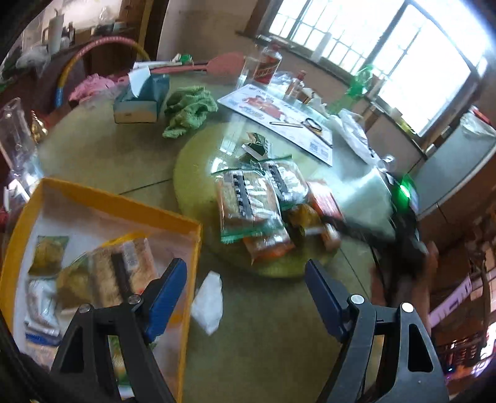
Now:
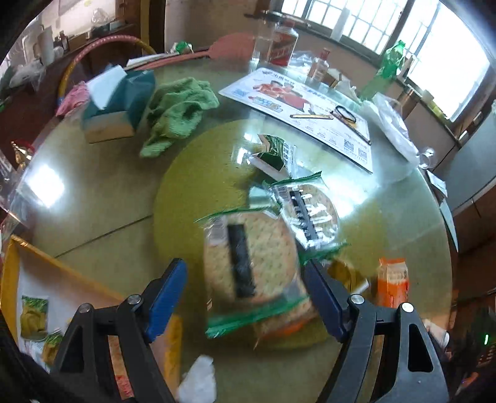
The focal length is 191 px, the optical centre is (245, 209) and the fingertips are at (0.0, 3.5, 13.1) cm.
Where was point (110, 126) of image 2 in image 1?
[139, 111]
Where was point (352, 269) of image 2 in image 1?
[313, 213]
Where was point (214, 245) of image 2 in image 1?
[226, 185]
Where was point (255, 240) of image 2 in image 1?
[250, 185]
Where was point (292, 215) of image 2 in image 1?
[271, 179]
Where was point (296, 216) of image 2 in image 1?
[274, 180]
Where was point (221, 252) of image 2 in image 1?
[230, 189]
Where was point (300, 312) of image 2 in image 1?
[282, 238]
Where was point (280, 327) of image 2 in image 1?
[268, 246]
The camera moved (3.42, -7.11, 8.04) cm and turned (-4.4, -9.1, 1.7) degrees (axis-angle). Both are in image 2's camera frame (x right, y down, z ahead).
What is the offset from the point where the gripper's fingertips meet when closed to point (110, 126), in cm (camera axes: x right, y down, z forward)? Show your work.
In image 1: (139, 111)
Lens distortion: too large to triangulate
Depth by eye ≈ 18.8 cm
Right of the camera ≈ -17.8 cm
Down from the camera ≈ -11.0 cm
From the fingertips = (right, down, depth) - fingertips = (-17.8, -11.0, 18.8) - (0.0, 3.5, 13.1) = (-17.8, -14.5, 5.7) cm
Between the fingers? no
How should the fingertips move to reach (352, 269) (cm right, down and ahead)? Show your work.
In image 1: (313, 213)
Lens distortion: too large to triangulate
Depth by eye ≈ 15.8 cm
Right of the camera ≈ 10.4 cm
Down from the camera ≈ 5.8 cm
From the fingertips = (right, down, depth) - fingertips = (10.4, 5.8, 15.8) - (0.0, 3.5, 13.1) = (10.4, 2.3, 2.7) cm
Between the fingers? no
